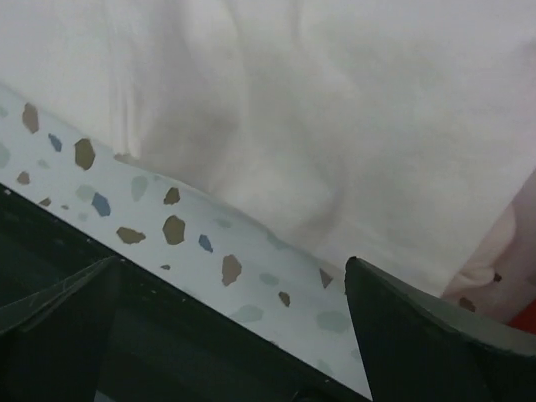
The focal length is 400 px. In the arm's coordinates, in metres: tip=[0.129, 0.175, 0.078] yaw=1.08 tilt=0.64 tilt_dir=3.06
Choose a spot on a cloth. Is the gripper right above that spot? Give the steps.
Cloth: pixel (361, 111)
Spot straight below the gripper: (269, 214)
Gap right in the picture ≈ 0.043 m
Gap up in the picture ≈ 0.054 m
Picture right, in the arm's axes = (cos(yaw), sin(yaw)) = (cos(1.08), sin(1.08)) = (0.471, 0.882)
Picture up, in the arm's axes = (-sin(yaw), cos(yaw)) = (-0.882, 0.471)
Move = gap right × picture right + gap up × picture up = 0.043 × (0.471, 0.882) + 0.054 × (-0.882, 0.471) = (-0.027, 0.063) m
Goal = tip + move = (0.129, 0.175) + (-0.027, 0.063) = (0.102, 0.238) m
Length of the move = √((-0.027)² + 0.063²) = 0.069 m
Lined up (within 0.02 m)? 0.069 ≥ 0.02, so no
